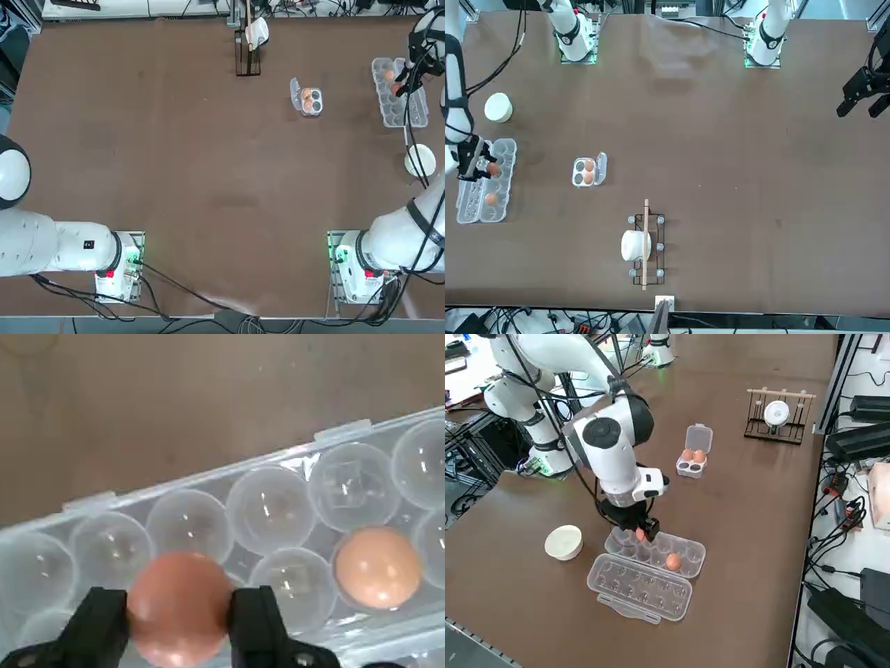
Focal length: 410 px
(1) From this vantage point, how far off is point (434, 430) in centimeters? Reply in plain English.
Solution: The z-distance from the camera to point (434, 430) is 22.6 centimeters.
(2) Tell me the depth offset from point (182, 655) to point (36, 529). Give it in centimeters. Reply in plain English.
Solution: The distance from the camera to point (36, 529) minus the distance to point (182, 655) comes out to 10.6 centimeters.
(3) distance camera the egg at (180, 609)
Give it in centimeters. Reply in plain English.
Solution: The depth of the egg at (180, 609) is 12.5 centimeters.
